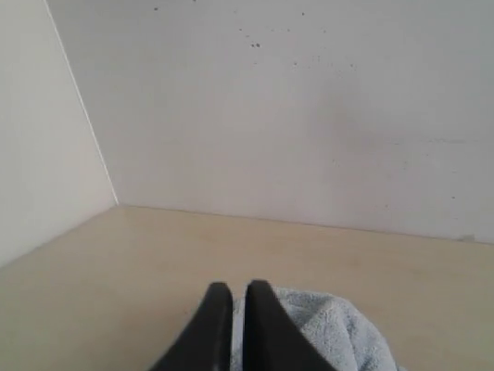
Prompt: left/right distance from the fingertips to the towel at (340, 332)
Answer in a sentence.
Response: Laterally, the towel lies away from the gripper tips by 9.0 cm to the right.

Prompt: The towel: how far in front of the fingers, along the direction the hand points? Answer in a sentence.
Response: Looking down the gripper's axis, the fingertips are behind the towel by 23.1 cm.

